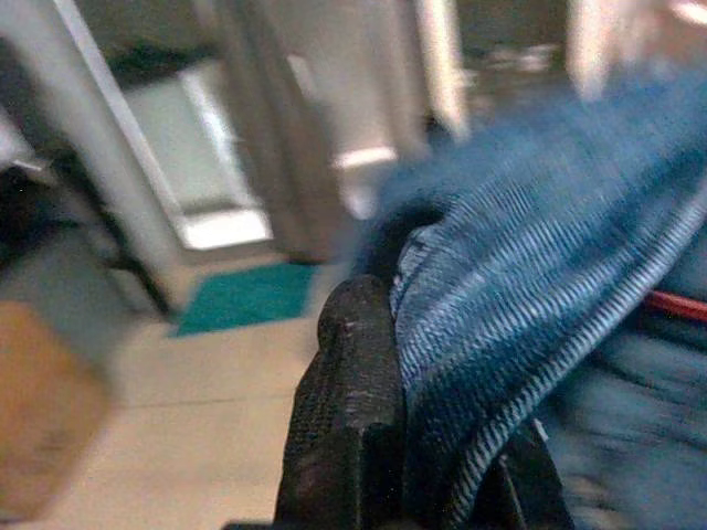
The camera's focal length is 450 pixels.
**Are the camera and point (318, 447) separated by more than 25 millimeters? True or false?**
True

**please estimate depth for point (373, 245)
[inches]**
3.8 inches

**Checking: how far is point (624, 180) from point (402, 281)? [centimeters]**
4.0 centimeters

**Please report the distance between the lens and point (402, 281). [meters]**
0.079 meters

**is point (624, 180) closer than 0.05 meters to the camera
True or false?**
False

